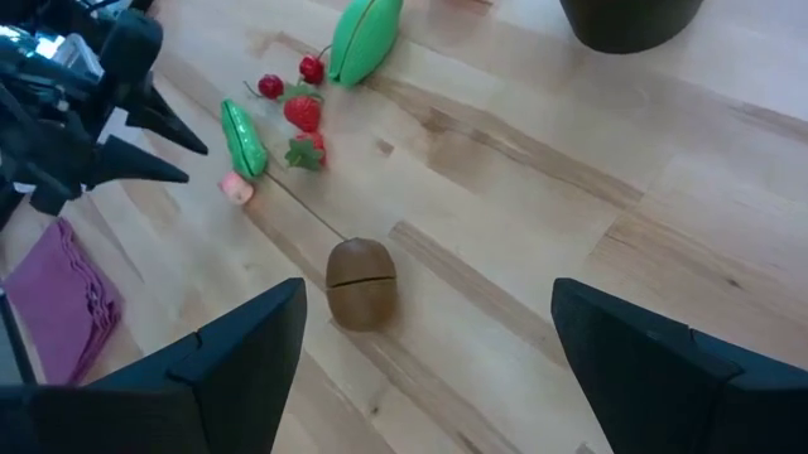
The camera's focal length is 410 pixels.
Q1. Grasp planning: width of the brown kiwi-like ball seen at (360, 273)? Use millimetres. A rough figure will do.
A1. 47

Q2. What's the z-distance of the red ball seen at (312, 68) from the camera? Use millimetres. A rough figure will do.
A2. 386

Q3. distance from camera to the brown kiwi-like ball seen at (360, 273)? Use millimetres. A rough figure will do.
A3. 275

